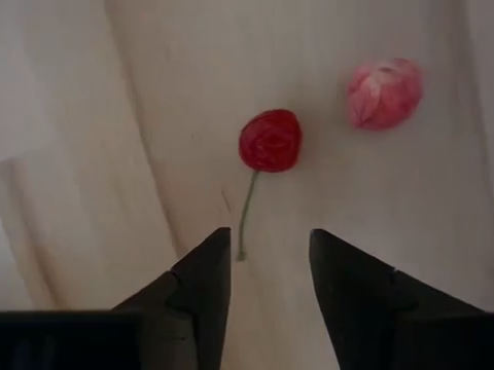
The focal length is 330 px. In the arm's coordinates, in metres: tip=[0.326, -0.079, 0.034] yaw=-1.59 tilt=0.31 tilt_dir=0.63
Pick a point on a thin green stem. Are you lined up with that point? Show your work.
Thin green stem: pixel (243, 214)
Going straight down, the gripper lands at: (280, 221)
Offset right in the image ≈ -0.017 m
Offset up in the image ≈ 0.004 m
Image right, in the arm's axes = (cos(yaw), sin(yaw)) = (cos(-1.59), sin(-1.59)) = (-0.019, -1.000)
Image up, in the arm's axes = (-sin(yaw), cos(yaw)) = (1.000, -0.019)
Move = offset right × image right + offset up × image up = -0.017 × (-0.019, -1.000) + 0.004 × (1.000, -0.019) = (0.004, 0.017) m
Target = tip + move = (0.326, -0.079) + (0.004, 0.017) = (0.330, -0.062) m
Distance to move = √(0.004² + 0.017²) = 0.017 m
Lined up (within 0.02 m)? 0.017 < 0.02, so yes
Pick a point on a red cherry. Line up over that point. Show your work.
Red cherry: pixel (270, 141)
Going straight down, the gripper lands at: (280, 221)
Offset right in the image ≈ -0.004 m
Offset up in the image ≈ 0.035 m
Image right, in the arm's axes = (cos(yaw), sin(yaw)) = (cos(-1.59), sin(-1.59)) = (-0.019, -1.000)
Image up, in the arm's axes = (-sin(yaw), cos(yaw)) = (1.000, -0.019)
Move = offset right × image right + offset up × image up = -0.004 × (-0.019, -1.000) + 0.035 × (1.000, -0.019) = (0.035, 0.003) m
Target = tip + move = (0.326, -0.079) + (0.035, 0.003) = (0.361, -0.076) m
Distance to move = √(0.035² + 0.003²) = 0.035 m
Lined up before the move (within 0.02 m)? 0.035 ≥ 0.02, so no
